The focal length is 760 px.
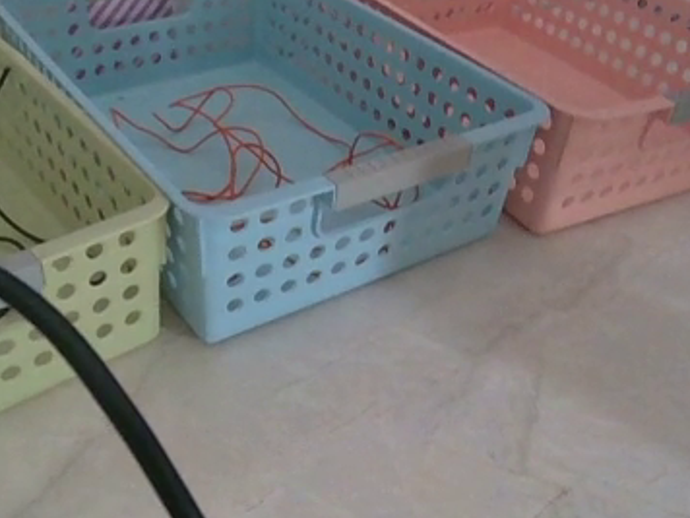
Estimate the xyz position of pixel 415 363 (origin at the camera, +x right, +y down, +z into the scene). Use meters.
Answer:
(0.033, 0.050, 0.363)

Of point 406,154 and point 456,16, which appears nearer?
point 406,154

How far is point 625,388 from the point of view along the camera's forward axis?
364mm

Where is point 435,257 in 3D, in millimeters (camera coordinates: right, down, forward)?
(49, -1, 430)

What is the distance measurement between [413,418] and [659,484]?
4.08 inches

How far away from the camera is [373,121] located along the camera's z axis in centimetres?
51.5

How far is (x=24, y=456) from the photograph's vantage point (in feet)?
0.977

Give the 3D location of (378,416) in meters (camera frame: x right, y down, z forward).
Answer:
(0.014, 0.069, 0.335)

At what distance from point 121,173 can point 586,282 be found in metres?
0.253

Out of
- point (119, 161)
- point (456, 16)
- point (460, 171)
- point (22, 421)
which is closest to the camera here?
point (22, 421)

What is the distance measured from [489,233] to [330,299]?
0.112 m

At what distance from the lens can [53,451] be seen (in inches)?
11.89

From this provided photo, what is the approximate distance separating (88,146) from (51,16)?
18.7 cm

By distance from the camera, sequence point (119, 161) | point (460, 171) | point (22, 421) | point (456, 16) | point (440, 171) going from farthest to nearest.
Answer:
point (456, 16) > point (460, 171) > point (440, 171) > point (119, 161) > point (22, 421)

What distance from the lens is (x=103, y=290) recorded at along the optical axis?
1.025ft

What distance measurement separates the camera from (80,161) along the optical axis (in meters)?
0.370

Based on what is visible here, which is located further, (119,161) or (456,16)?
(456,16)

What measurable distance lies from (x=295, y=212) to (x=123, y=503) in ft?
0.457

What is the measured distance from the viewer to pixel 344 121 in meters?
0.538

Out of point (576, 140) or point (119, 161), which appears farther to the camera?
point (576, 140)

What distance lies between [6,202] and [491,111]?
28.0 centimetres

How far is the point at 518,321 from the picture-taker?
0.395m

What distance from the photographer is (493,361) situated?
0.369 meters
